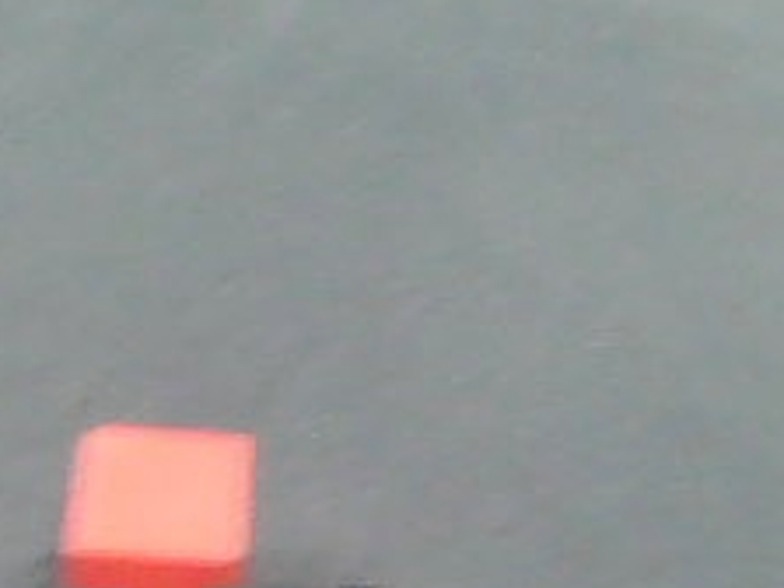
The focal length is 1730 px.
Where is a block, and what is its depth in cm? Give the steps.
Position in the image: (155, 540)
Edges: (65, 536), (250, 550)
Span in the image = sqrt((250 - 65)^2 + (550 - 536)^2) = 186 px
Real span ≈ 3.8 cm
Distance from the camera = focal length * real span / span in the image = 1730 * 3.8 / 186 = 35.3 cm
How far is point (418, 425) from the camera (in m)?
0.430
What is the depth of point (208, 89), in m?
0.542
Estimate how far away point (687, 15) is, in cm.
58.3
